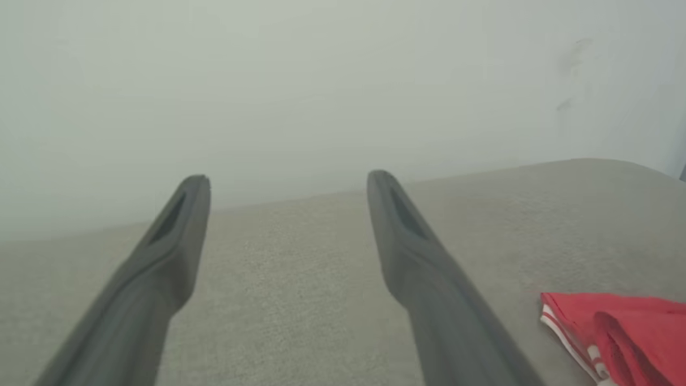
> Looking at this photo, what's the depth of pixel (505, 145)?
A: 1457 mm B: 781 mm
B
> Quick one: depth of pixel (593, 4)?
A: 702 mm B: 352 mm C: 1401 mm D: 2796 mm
A
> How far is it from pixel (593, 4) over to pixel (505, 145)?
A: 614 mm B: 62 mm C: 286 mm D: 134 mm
C
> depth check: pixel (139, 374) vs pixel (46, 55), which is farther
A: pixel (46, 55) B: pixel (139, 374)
A
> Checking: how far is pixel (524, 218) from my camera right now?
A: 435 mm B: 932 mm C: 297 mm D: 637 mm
A
